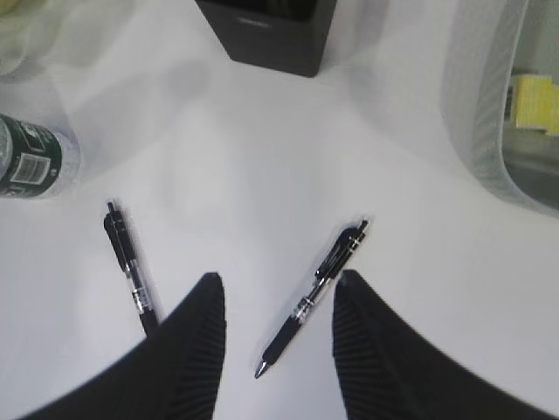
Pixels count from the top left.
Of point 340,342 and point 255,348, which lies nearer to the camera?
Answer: Point 340,342 is nearer the lens.
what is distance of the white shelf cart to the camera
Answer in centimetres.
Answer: There isn't a white shelf cart in this view.
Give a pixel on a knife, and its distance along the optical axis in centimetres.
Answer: I don't see the knife anywhere in the frame.
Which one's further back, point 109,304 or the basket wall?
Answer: That would be point 109,304.
